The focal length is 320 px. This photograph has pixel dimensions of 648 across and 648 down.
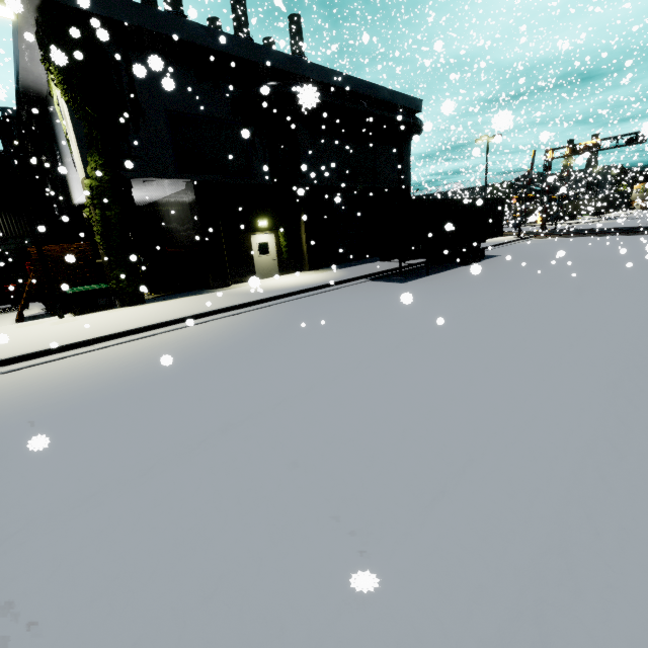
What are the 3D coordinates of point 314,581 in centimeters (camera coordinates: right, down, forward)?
(-8, 202, 254)

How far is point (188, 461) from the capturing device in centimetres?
405

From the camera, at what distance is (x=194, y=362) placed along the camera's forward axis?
287 inches

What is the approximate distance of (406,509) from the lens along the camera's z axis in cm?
309

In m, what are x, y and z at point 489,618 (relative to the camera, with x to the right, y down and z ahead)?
(1.13, 2.00, 2.21)

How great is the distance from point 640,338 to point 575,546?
603 cm

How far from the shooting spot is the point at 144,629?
2.32m

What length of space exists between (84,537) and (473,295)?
11.6 meters

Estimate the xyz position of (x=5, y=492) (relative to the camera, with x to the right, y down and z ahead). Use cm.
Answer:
(-372, 197, 378)

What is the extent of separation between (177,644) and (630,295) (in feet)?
42.6

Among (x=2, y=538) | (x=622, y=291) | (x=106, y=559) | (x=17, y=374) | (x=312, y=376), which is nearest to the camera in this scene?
(x=106, y=559)

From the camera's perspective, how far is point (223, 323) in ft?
34.3

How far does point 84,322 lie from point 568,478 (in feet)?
43.9

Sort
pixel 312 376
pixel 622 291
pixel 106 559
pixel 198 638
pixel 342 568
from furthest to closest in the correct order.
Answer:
pixel 622 291
pixel 312 376
pixel 106 559
pixel 342 568
pixel 198 638

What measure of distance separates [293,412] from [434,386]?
7.75 ft

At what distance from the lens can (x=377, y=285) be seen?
48.6 ft

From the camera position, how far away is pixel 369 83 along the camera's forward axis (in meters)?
19.5

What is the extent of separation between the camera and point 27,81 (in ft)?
48.3

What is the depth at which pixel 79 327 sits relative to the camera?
10461 mm

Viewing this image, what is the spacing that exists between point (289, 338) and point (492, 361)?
4691 millimetres

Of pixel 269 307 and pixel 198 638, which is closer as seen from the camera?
pixel 198 638

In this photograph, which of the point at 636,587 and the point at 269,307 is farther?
the point at 269,307

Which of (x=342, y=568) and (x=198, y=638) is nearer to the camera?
(x=198, y=638)
